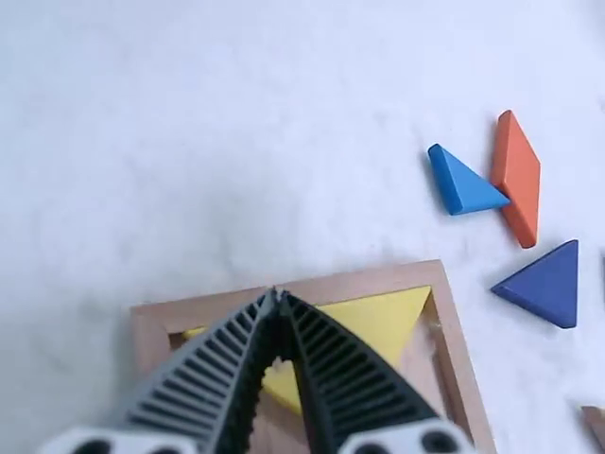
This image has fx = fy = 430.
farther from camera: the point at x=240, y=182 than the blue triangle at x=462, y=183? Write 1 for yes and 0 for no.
0

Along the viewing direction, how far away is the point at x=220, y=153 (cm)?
14.8 cm

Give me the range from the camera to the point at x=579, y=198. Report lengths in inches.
8.5 in

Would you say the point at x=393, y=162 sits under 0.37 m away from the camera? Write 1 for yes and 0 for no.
1

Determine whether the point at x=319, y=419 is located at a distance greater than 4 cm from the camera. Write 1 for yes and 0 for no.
1

